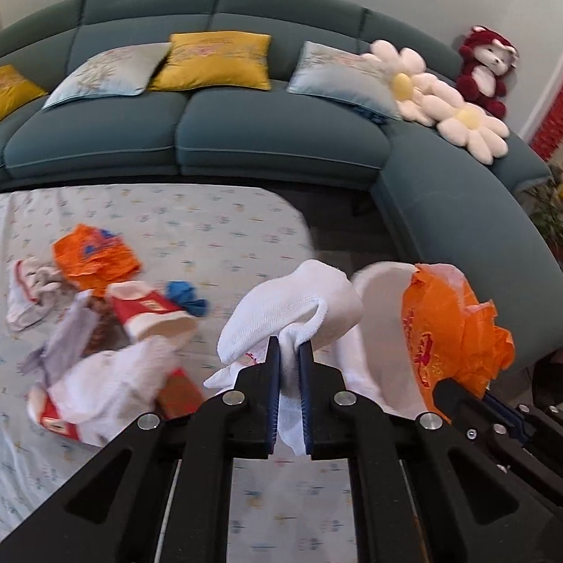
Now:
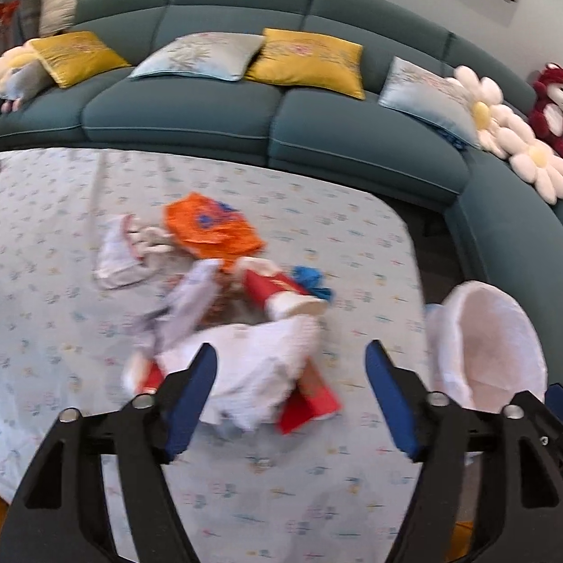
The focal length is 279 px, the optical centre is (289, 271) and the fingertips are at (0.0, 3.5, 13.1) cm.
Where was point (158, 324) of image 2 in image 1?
[43, 361]
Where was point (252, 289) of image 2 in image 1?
[118, 314]
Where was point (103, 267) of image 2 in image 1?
[11, 312]
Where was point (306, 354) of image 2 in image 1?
[164, 375]
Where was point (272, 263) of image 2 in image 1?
[144, 284]
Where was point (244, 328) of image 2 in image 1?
[110, 355]
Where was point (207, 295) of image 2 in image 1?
[86, 326]
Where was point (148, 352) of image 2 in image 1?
[43, 386]
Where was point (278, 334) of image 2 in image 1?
[132, 359]
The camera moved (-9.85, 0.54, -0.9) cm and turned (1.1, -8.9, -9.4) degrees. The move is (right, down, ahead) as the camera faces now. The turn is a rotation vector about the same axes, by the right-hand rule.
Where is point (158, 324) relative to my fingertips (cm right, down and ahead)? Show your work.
Match in image 1: (43, 361)
Lens distortion: too large to triangulate
Estimated depth: about 21.4 cm
Right of the camera: about -11.0 cm
Down from the camera: about 4.5 cm
Offset = (right, down, depth) - fingertips = (-11.0, 4.5, 21.4) - (0.0, 3.5, 13.1) = (-11.0, 1.0, 8.3) cm
Between the fingers? no
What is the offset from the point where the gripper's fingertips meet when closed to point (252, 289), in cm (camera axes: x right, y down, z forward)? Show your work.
Match in image 1: (118, 314)
Lens distortion: too large to triangulate
Estimated depth: about 26.4 cm
Right of the camera = (x - centre x) * depth / focal length = (252 - 289) * 26.4 / 279 = -3.5 cm
Down from the camera = (y - centre y) * depth / focal length = (289 - 271) * 26.4 / 279 = 1.7 cm
Offset = (right, down, depth) - fingertips = (-3.5, 1.7, 26.4) - (0.0, 3.5, 13.1) = (-3.5, -1.8, 13.3) cm
Between the fingers? no
